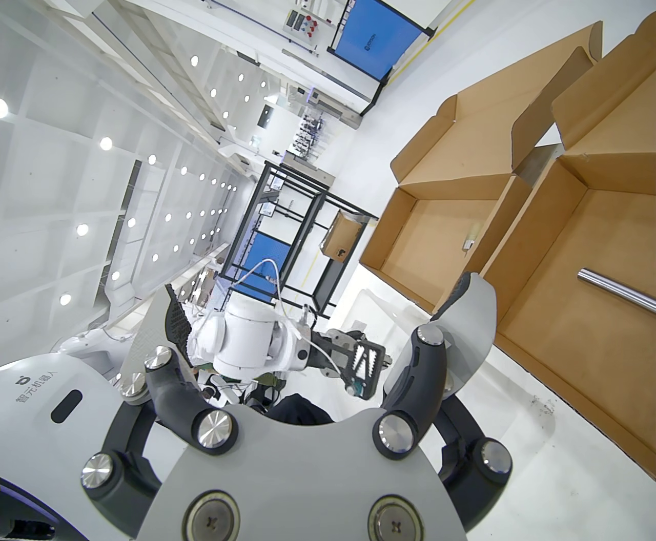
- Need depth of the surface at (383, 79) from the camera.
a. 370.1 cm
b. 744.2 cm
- a.
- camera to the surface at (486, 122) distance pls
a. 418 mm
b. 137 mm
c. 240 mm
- a.
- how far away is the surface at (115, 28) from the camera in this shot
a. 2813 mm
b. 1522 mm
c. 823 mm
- a.
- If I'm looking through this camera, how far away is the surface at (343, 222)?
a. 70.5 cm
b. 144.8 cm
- b.
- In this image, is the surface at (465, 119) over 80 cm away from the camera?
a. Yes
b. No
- b.
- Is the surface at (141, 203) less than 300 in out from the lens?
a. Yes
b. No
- a.
